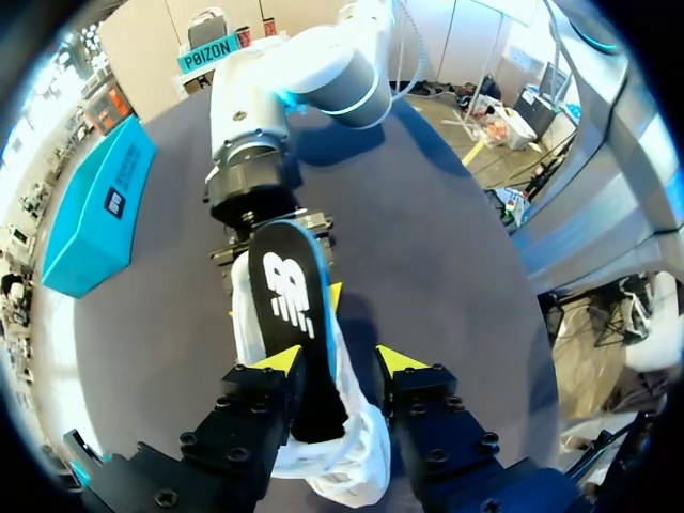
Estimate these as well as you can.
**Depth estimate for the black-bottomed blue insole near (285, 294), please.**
~14.5 centimeters

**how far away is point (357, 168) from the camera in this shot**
~33.0 centimeters

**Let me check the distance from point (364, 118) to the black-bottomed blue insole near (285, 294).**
~25.9 centimeters

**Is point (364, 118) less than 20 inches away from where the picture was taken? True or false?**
true

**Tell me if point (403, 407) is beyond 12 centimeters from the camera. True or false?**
false

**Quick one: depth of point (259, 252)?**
~14.7 centimeters

